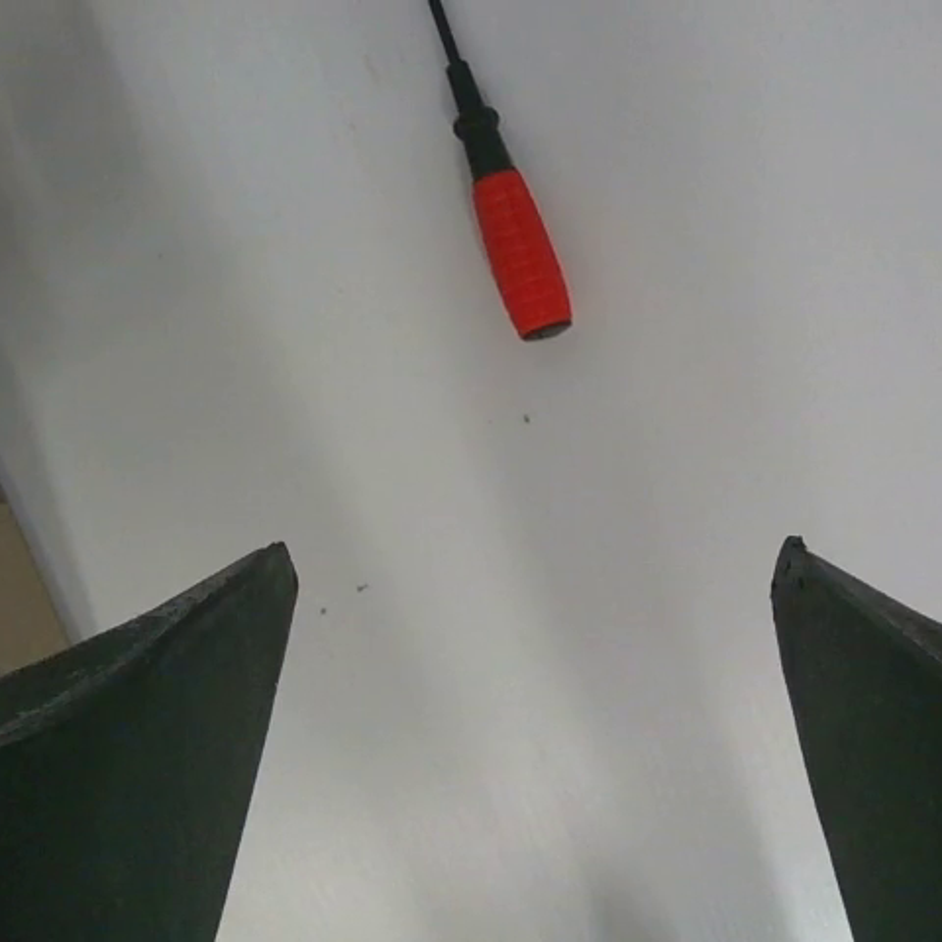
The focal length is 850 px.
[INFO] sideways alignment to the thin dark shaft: left 3 cm
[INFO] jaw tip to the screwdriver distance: 16 cm
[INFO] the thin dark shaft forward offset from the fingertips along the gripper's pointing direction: 22 cm
